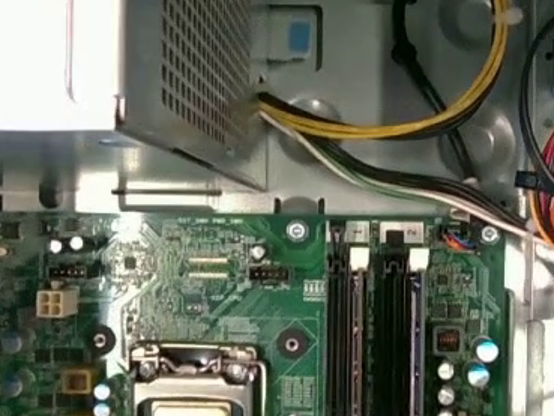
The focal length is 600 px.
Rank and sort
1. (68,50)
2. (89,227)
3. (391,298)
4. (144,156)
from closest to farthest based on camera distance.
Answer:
(68,50)
(144,156)
(391,298)
(89,227)

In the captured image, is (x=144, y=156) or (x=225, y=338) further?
(x=225, y=338)

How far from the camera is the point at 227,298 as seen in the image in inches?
9.03

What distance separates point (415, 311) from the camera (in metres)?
0.203

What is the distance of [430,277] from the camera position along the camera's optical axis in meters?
0.220

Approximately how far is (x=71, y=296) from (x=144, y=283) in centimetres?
2.8

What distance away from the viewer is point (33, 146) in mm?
112

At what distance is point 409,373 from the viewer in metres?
0.208

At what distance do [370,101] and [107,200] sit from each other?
4.39 inches

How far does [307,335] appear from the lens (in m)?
0.225

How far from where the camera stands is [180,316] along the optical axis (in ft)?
0.758

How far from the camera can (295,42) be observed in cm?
24.1

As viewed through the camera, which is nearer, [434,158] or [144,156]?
[144,156]

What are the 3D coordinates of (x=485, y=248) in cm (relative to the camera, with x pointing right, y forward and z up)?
(7.8, 21.8, -1.5)

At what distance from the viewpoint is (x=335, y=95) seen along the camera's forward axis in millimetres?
238

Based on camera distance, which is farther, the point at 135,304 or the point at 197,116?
the point at 135,304

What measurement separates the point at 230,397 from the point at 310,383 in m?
0.030

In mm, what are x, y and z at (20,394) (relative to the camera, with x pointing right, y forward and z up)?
(-100, 237, -73)

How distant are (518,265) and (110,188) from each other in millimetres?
163

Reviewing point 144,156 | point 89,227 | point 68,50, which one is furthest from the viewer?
point 89,227

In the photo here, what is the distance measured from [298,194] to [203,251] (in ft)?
0.141

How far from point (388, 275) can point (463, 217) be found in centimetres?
3.6

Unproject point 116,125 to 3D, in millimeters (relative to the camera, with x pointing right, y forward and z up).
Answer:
(-23, 90, 12)
